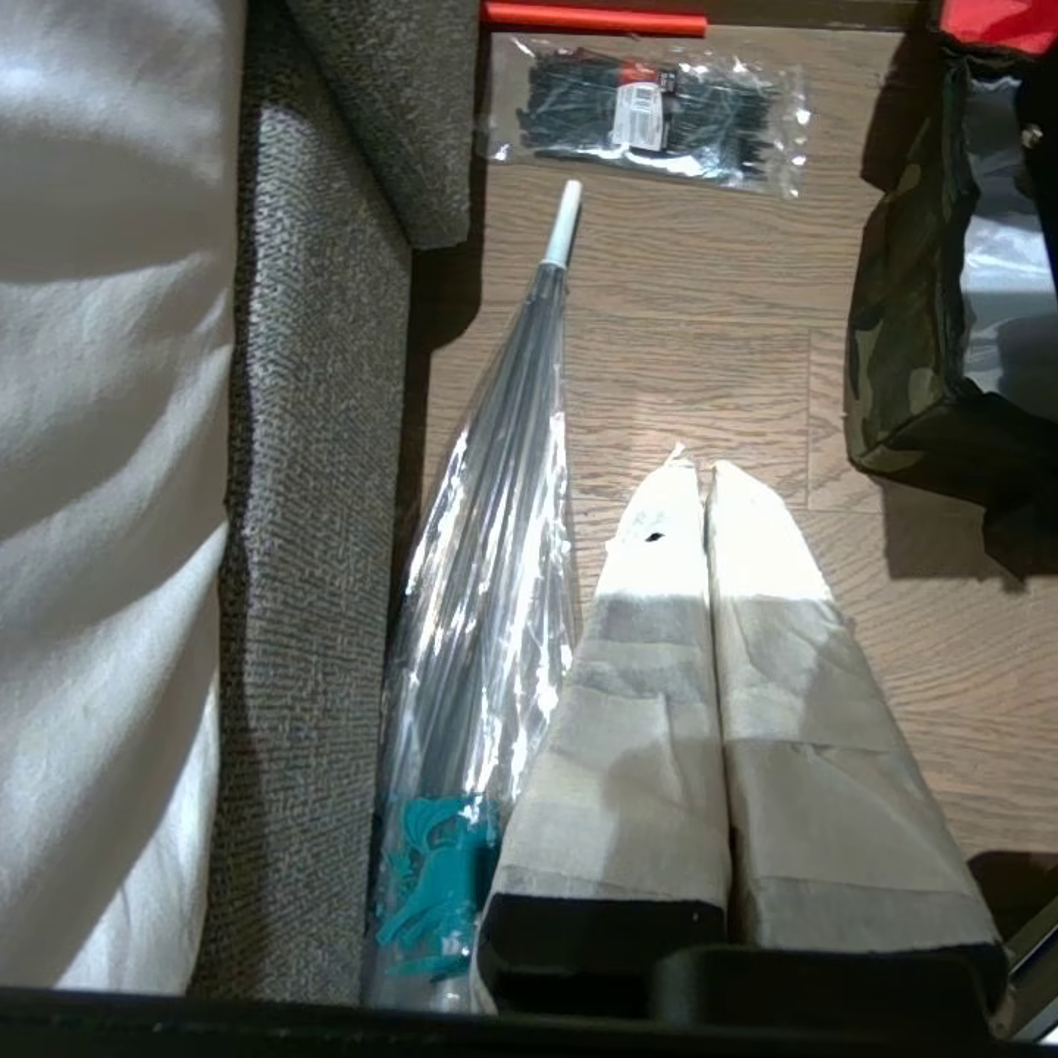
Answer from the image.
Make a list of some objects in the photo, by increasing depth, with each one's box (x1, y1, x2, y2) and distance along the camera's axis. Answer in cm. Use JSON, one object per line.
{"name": "gray fabric sofa", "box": [191, 0, 478, 1002], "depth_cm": 42.6}
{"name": "clear plastic umbrella", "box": [363, 181, 580, 1011], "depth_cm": 58.8}
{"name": "pack of black zip ties", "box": [481, 37, 811, 198], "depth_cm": 71.2}

